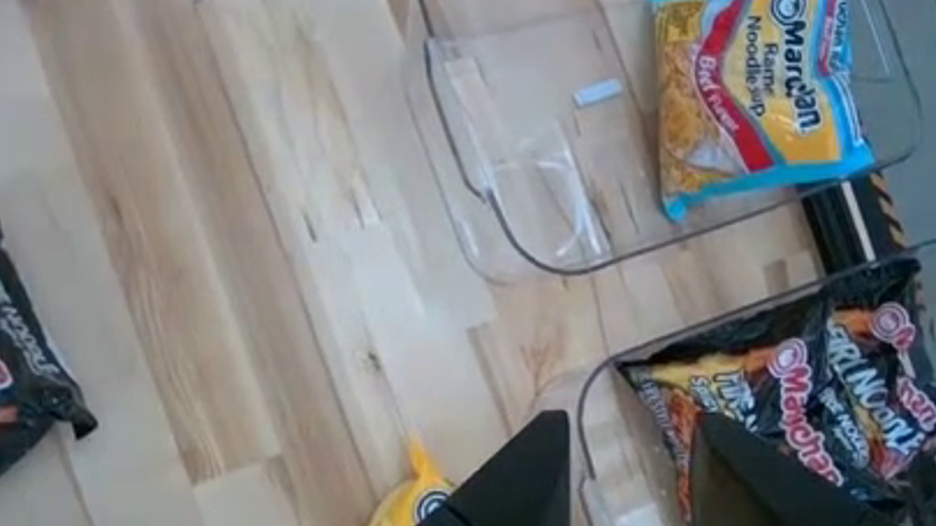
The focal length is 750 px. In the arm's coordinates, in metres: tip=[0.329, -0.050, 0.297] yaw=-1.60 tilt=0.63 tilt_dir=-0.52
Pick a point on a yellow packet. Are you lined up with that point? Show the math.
Yellow packet: pixel (763, 130)
Spot straight below the gripper: (404, 452)
Error right in the picture ~ 0.181 m
Error up in the picture ~ 0.179 m
Picture right, in the arm's axes = (cos(yaw), sin(yaw)) = (cos(-1.60), sin(-1.60)) = (-0.029, -1.000)
Picture up, in the arm's axes = (-sin(yaw), cos(yaw)) = (1.000, -0.029)
Move = error right * picture right + error up * picture up = 0.181 * (-0.029, -1.000) + 0.179 * (1.000, -0.029) = (0.174, -0.186) m
New position = tip + move = (0.329, -0.050) + (0.174, -0.186) = (0.503, -0.236) m
Distance to move = sqrt(0.174**2 + (-0.186)**2) = 0.255 m
Lined up (within 0.02 m)? 0.255 >= 0.02, so no
